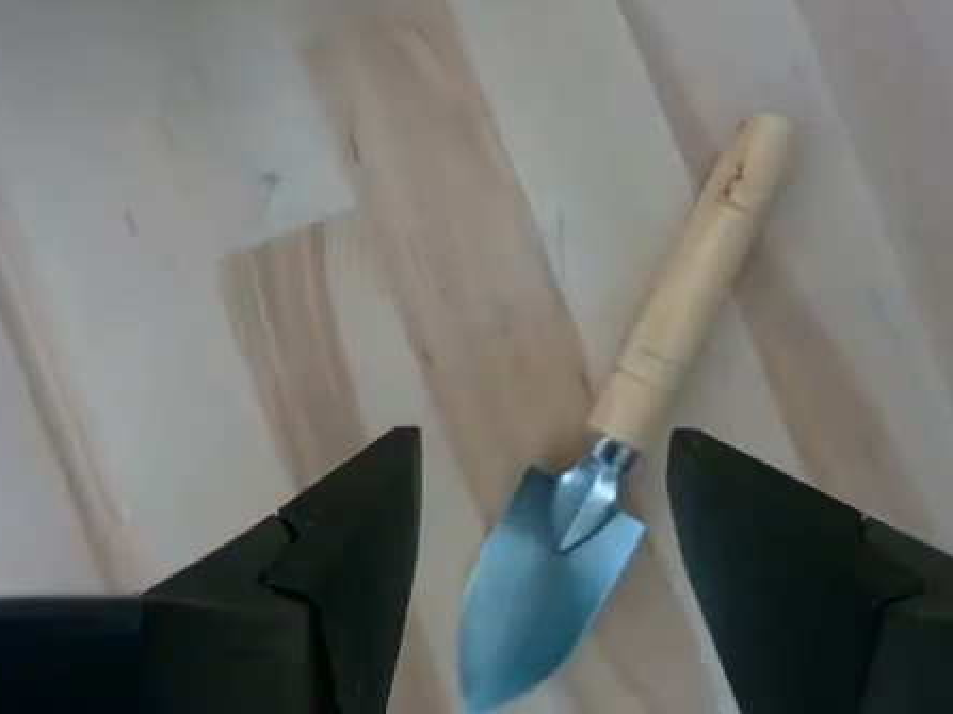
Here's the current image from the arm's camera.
the silver trowel @ (548, 578) depth estimate (centimetres):
17.9
required vertical end effector shift to the silver trowel @ (548, 578), wrist frame (centimetres):
down: 6.5
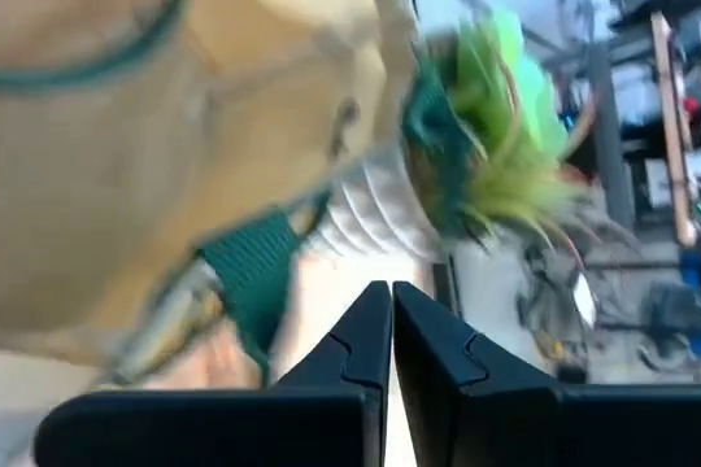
the bag @ (114, 143) depth estimate (centimetres):
21.9
required vertical end effector shift to the bag @ (114, 143), wrist frame (centimetres):
up: 2.2
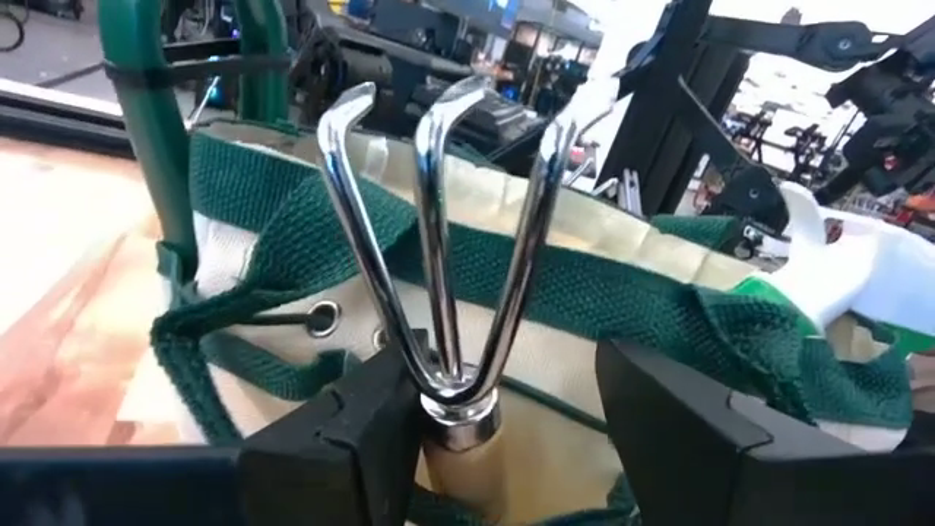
the wooden-handled rake fork @ (437, 250) depth estimate (centimetres):
8.0
required vertical end effector shift to the wooden-handled rake fork @ (437, 250), wrist frame (centimetres):
up: 3.1
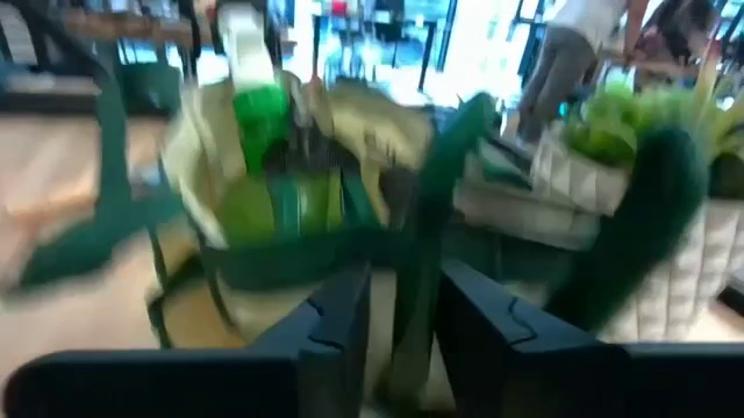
the dark green loop handle @ (421, 251) depth estimate (centimetres):
9.5
required vertical end effector shift to the dark green loop handle @ (421, 251), wrist frame (centimetres):
up: 1.2
